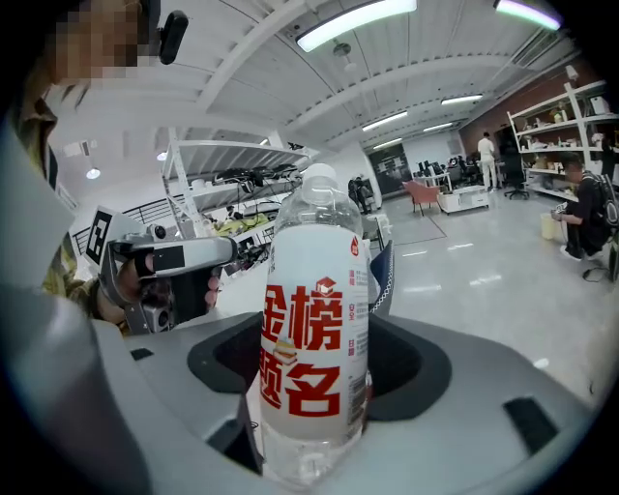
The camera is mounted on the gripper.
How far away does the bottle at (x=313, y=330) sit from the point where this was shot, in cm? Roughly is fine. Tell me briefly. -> The bottle at (x=313, y=330) is at a depth of 6 centimeters.
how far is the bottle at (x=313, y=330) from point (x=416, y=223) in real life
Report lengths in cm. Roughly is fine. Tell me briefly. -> The bottle at (x=313, y=330) lies at a distance from point (x=416, y=223) of about 344 centimeters.
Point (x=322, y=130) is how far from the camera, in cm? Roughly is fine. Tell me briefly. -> The depth of point (x=322, y=130) is 346 centimeters.
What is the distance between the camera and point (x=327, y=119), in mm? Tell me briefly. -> The depth of point (x=327, y=119) is 2941 millimeters.
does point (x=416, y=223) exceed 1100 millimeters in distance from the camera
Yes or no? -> yes
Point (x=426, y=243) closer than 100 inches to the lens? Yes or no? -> yes
